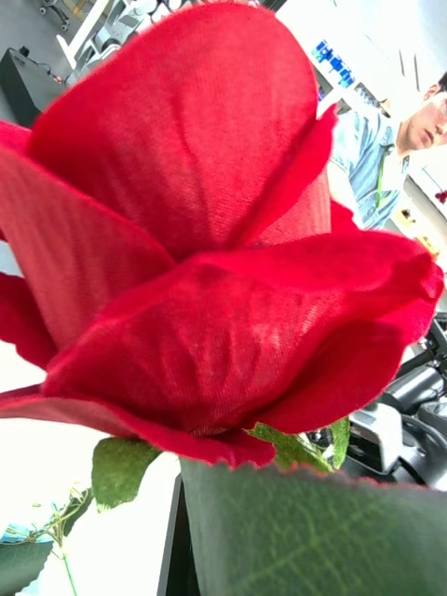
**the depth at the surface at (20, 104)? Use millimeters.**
2165 mm

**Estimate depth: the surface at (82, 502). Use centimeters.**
46.4 cm

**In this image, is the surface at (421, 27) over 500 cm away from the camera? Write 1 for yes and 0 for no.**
0

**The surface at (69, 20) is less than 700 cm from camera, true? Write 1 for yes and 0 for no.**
1

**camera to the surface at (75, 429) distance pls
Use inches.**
20.8 in

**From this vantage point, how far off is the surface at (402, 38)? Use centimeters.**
373.5 cm

